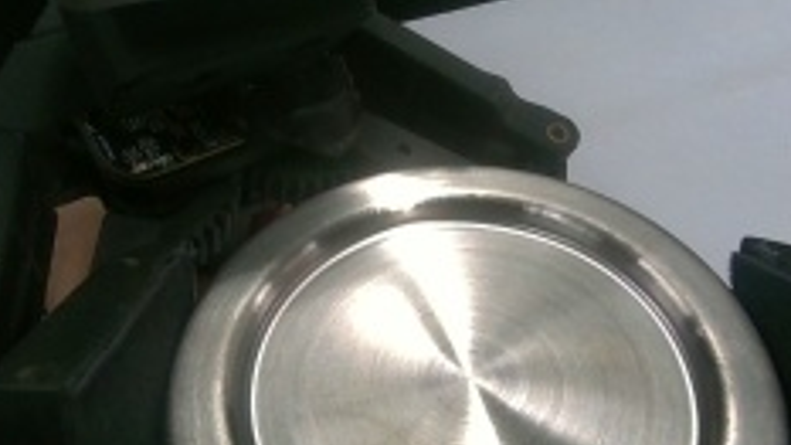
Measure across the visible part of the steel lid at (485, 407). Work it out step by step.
Real size: about 6.3 cm
Edges: (174, 407), (779, 407)
Apparent size = 779 - 174 = 605 px
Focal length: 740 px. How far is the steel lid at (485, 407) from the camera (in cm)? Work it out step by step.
Depth = focal length * real size / apparent size = 740 * 6.3 / 605 = 7.7 cm
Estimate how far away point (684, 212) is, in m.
0.33
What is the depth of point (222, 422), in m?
0.07
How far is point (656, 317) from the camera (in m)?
0.08
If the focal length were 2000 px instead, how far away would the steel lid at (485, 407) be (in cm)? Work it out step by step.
Depth = focal length * real size / apparent size = 2000 * 6.3 / 605 = 20.8 cm
